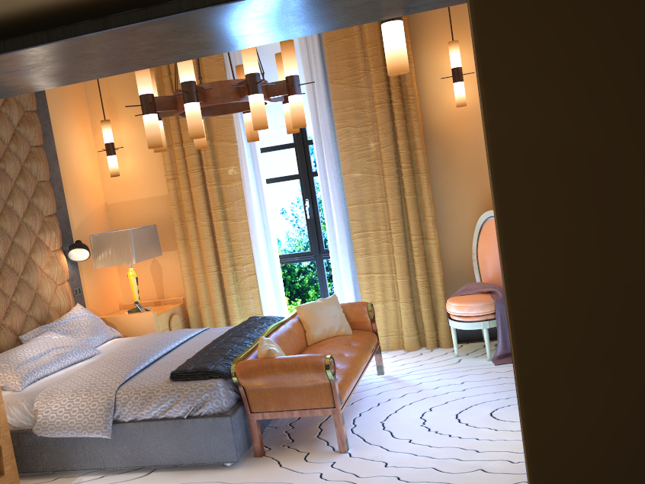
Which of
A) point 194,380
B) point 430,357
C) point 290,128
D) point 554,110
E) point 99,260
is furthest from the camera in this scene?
point 99,260

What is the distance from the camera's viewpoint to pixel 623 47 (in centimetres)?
109

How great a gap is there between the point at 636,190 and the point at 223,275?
17.6 ft

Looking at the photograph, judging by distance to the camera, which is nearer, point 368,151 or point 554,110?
point 554,110

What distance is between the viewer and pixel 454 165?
5865 millimetres

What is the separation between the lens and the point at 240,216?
6223 millimetres

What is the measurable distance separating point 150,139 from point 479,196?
3.00 m

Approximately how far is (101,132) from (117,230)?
0.99 meters

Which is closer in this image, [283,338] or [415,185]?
[283,338]

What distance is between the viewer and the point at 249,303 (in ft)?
20.8

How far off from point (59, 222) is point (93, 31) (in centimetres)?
428

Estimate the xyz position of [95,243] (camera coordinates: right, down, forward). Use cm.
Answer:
(-201, 1, 600)

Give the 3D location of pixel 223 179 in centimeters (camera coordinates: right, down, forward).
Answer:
(-91, -57, 622)

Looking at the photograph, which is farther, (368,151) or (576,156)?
(368,151)

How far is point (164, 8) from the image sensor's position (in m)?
1.84

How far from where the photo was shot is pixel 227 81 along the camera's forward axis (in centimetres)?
400

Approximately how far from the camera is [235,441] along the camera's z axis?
13.0 feet

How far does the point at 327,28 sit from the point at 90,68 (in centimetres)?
83

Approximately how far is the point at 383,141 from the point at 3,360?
3.37m

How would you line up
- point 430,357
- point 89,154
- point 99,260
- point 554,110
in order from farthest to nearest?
point 89,154 → point 99,260 → point 430,357 → point 554,110

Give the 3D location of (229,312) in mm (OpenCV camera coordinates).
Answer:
(-862, 660, 6294)

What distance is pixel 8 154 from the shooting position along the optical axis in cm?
532

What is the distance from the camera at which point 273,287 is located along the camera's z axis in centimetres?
632
